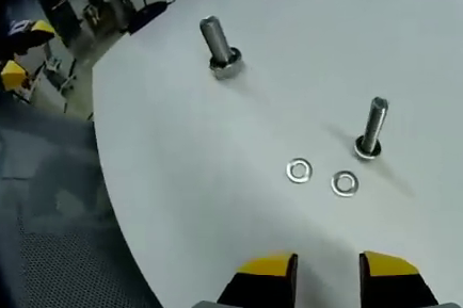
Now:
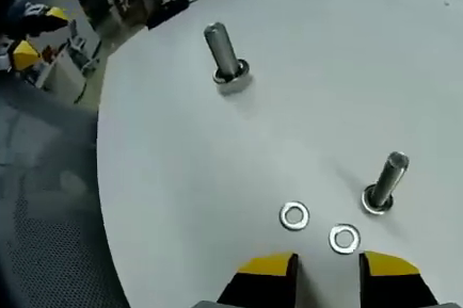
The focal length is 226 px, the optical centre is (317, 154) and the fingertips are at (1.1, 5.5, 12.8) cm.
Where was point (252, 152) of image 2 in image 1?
[253, 125]
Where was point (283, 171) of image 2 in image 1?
[283, 135]
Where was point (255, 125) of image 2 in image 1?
[251, 102]
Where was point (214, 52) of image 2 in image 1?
[209, 43]
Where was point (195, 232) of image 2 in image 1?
[209, 203]
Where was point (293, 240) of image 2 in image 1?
[299, 193]
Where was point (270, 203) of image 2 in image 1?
[275, 164]
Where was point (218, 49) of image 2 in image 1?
[212, 40]
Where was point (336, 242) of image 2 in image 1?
[338, 187]
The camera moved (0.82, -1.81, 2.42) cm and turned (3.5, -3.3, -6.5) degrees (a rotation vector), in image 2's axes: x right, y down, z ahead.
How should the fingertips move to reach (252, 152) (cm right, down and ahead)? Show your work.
Same point in image 1: (253, 125)
Lens distortion: too large to triangulate
Depth ≈ 16.5 cm
Right of the camera ≈ -4.9 cm
Down from the camera ≈ -0.2 cm
Offset = (right, down, depth) - fingertips = (-4.9, -0.2, 16.5) - (1.1, 5.5, 12.8) = (-6.0, -5.7, 3.7) cm
Would closing now pinch that exact spot? no
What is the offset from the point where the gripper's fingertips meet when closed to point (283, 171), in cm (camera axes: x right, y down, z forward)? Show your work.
Same point in image 1: (283, 135)
Lens distortion: small
Corrected for the turn = (283, 135) rotated by (-3.5, 3.3, 6.5) degrees = (298, 146)
Shift in y = 146 - 171 = -25 px
Pixels from centre = 146 - 154 = -8 px
Depth = (focal length × move down - pixels from centre × move ahead) / shift = (226 × (-1.81) - (-8) × 2.42) / (-25) = (-409.06 - (-19.36)) / (-25) = -389.7 / (-25) = 15.6 cm
Right of the camera = (x - centre x) × depth / focal length = (283 - 317) × 15.6 / 226 = -2.3 cm
Down from the camera = (y - centre y) × depth / focal length = (171 - 154) × 15.6 / 226 = 1.2 cm
Offset = (right, down, depth) - fingertips = (-2.3, 1.2, 15.6) - (1.1, 5.5, 12.8) = (-3.4, -4.3, 2.8) cm
Would closing now pinch that exact spot? no
